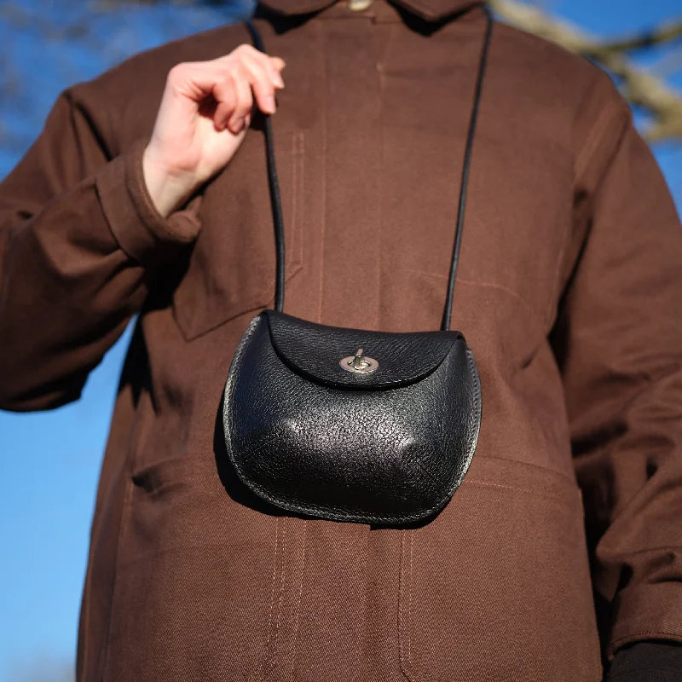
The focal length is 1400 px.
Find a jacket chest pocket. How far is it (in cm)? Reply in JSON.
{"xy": [243, 236], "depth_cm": 111.7}
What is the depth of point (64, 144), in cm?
126.2
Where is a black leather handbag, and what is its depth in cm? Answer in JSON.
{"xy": [355, 401], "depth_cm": 95.5}
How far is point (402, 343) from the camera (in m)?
1.002
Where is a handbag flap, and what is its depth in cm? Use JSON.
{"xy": [345, 343], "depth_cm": 99.7}
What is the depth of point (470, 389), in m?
1.007
